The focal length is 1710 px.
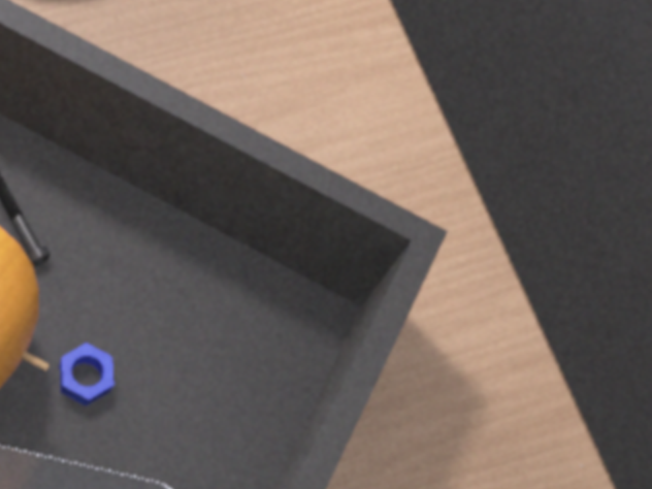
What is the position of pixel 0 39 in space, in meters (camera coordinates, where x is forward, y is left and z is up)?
(0.641, 0.123, 0.078)

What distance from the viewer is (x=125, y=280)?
0.681 meters

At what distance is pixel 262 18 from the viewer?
2.446 ft

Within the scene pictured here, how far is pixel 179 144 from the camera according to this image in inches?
25.63

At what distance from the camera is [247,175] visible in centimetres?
64.9

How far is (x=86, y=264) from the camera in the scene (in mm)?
679

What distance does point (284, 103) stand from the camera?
732 mm

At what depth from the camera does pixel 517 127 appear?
1.280 meters

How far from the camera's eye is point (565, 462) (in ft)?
2.299
